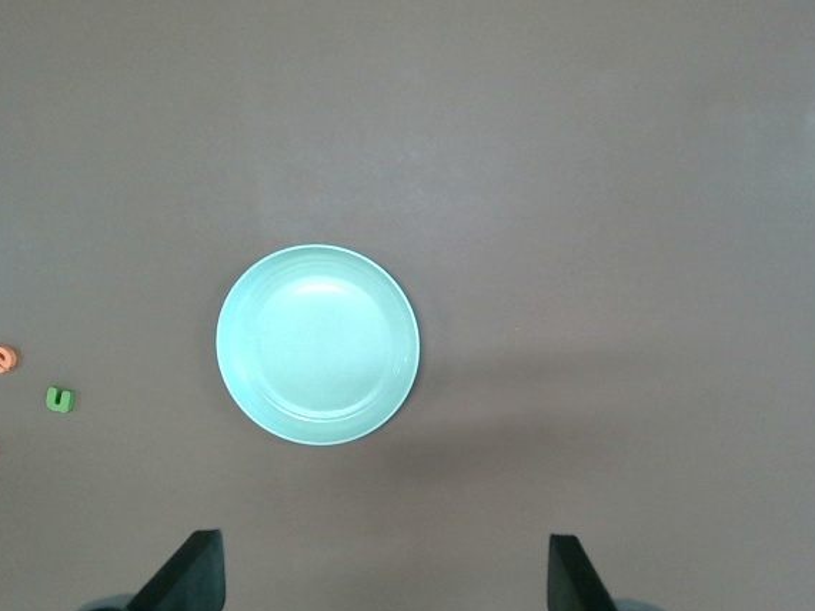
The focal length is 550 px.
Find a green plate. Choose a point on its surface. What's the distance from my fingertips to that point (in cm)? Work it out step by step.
Where the fingertips would meet: pixel (391, 546), depth ≈ 16.4 cm
Green plate: pixel (317, 346), depth ≈ 56.0 cm
Forward = object depth - fingertip depth = 56.0 - 16.4 = 39.6 cm
Right of the fingertips ≈ -10.0 cm
Down from the fingertips ≈ -5.8 cm
Straight-line distance = √(forward² + right² + down²) = √(39.6² + (-10.0)² + (-5.8)²) = 41.3 cm
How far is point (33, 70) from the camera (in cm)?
52.6
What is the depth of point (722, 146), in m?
0.537
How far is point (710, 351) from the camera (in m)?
0.565
